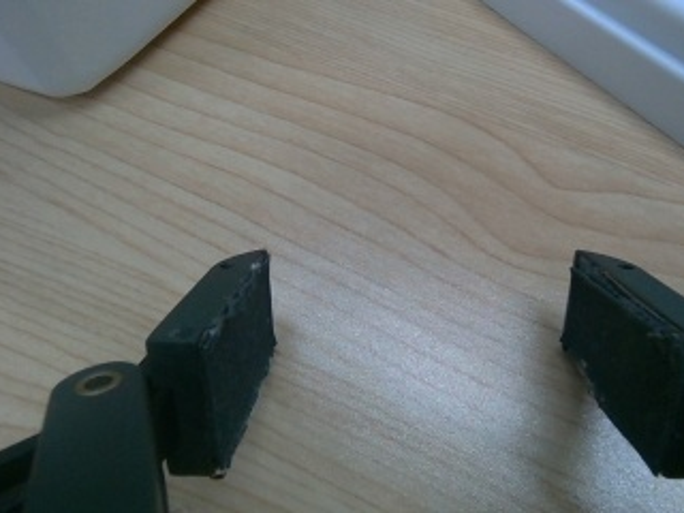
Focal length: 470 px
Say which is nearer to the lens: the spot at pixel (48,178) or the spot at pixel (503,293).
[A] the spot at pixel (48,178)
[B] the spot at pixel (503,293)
[B]

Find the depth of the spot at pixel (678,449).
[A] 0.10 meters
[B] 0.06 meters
[B]

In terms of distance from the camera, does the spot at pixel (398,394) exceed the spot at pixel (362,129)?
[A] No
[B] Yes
[A]

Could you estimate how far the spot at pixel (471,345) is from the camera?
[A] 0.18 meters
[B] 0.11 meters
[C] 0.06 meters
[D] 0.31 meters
[B]

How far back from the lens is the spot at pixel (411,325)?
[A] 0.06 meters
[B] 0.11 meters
[B]

